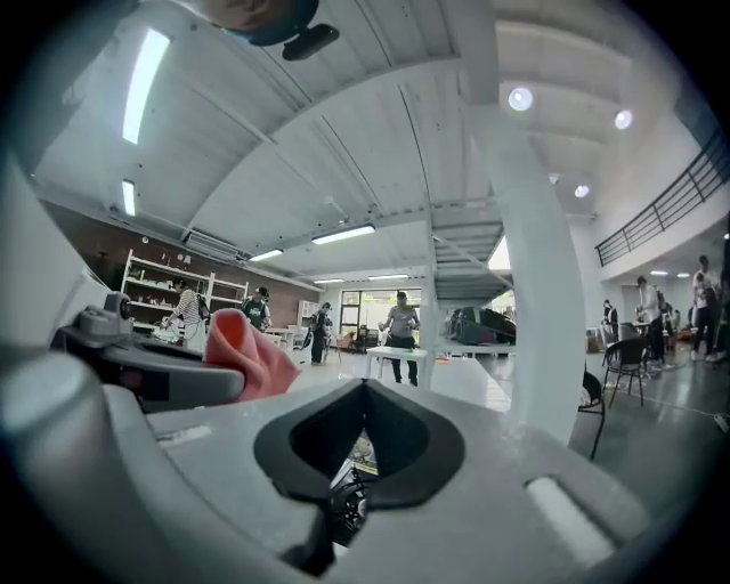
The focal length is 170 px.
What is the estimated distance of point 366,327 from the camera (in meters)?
5.038

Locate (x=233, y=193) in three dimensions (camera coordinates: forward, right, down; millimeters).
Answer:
(1989, -2046, -1536)

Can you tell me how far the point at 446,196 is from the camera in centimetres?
210.8

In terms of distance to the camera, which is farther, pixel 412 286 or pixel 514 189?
pixel 412 286

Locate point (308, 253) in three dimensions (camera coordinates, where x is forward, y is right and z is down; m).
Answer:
(4.251, -1.533, -1.045)

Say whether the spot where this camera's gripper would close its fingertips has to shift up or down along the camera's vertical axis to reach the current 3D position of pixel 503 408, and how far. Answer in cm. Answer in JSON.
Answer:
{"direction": "down", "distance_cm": 66.0}

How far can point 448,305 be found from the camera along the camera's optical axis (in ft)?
6.451

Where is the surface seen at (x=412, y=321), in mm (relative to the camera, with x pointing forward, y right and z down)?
(2826, 756, 459)

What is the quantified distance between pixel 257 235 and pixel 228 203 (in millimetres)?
1090

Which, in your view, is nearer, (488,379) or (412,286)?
(488,379)

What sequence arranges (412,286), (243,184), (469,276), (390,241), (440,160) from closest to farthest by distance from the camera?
(469,276) < (440,160) < (243,184) < (390,241) < (412,286)

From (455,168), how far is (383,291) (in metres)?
3.781

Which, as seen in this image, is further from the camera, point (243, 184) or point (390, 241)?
point (390, 241)

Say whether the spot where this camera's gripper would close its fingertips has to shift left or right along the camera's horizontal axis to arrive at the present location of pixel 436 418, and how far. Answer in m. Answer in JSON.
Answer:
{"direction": "right", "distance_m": 0.036}

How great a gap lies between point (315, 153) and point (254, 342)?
2.213 meters

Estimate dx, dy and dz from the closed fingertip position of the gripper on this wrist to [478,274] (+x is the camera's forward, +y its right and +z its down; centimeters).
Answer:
(76.7, 63.8, -16.5)

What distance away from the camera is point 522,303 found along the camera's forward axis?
59.8 centimetres

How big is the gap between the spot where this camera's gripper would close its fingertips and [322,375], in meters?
3.636

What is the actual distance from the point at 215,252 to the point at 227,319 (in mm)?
5046

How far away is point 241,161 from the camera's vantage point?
1410 mm

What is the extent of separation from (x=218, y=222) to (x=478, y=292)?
4.429 m

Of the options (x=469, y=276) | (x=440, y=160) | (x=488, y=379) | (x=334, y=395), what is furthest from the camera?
(x=440, y=160)

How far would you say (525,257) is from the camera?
0.562 m

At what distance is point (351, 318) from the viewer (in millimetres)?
5162

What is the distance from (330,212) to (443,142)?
193.5 cm

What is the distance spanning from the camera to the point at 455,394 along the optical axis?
111.9 centimetres

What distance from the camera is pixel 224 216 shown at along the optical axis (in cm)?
249.0
